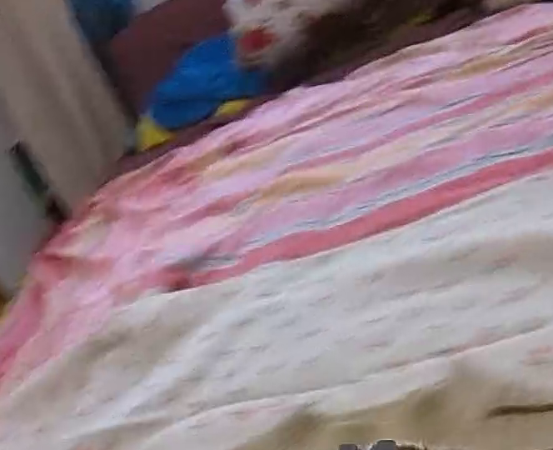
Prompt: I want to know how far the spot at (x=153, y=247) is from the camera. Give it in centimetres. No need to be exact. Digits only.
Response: 86

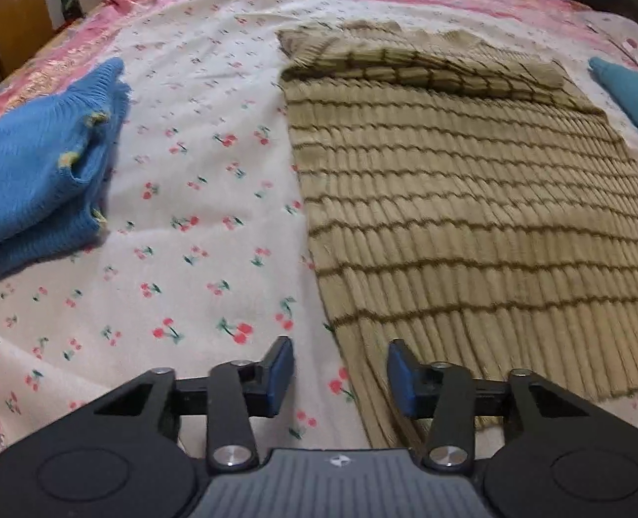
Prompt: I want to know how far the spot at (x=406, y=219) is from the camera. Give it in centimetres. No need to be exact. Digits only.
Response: 21

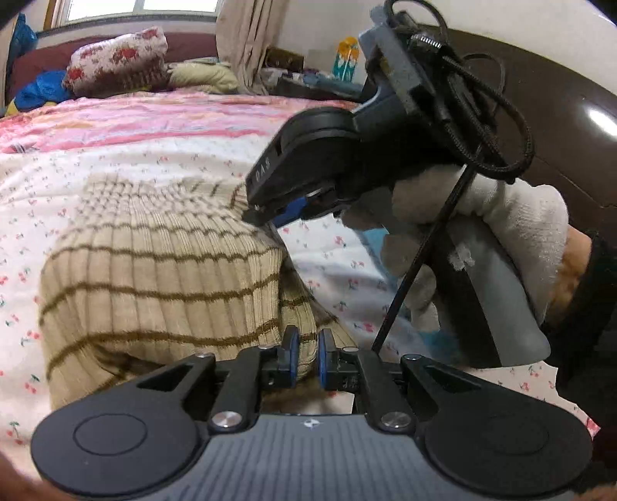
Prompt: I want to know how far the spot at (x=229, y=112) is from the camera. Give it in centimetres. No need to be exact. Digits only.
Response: 68

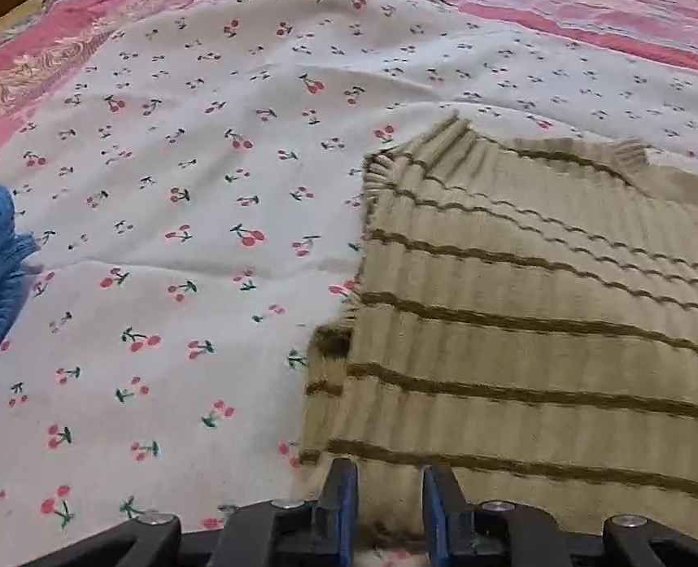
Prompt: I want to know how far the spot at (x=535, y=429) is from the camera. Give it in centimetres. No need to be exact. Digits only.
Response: 19

